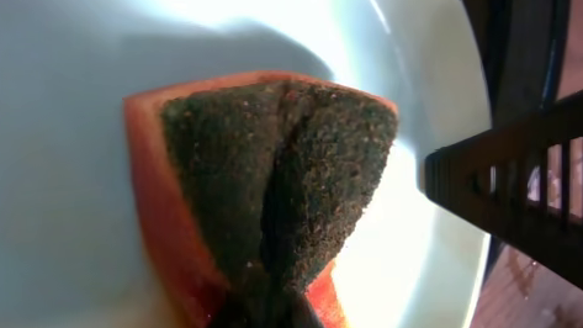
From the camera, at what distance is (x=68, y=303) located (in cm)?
9.1

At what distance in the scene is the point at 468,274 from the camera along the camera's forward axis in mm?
131

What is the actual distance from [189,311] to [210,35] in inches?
2.79

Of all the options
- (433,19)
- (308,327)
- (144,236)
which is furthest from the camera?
(433,19)

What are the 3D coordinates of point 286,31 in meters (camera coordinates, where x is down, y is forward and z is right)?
(-0.038, 0.116, -0.002)

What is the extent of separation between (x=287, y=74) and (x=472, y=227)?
76mm

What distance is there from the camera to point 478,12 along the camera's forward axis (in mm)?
184

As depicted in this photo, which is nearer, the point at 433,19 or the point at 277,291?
the point at 277,291

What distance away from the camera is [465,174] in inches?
4.78

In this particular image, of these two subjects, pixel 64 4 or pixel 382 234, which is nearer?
pixel 64 4

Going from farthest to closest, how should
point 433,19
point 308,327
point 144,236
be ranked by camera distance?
point 433,19 → point 144,236 → point 308,327

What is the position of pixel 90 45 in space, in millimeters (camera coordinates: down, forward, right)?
(-28, 90, -47)

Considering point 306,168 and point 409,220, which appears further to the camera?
point 409,220

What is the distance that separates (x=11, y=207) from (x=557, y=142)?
0.423ft

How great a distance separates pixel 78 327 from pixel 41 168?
0.039 metres

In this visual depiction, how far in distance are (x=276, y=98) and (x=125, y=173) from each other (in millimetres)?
42

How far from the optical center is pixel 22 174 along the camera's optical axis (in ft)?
0.276

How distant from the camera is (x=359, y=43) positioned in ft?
0.409

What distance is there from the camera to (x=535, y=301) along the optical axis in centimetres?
21.5

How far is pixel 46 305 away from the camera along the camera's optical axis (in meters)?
0.088

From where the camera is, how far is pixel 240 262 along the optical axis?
0.081 meters

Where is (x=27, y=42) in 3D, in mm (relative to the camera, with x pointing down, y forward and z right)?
(-27, 83, -58)
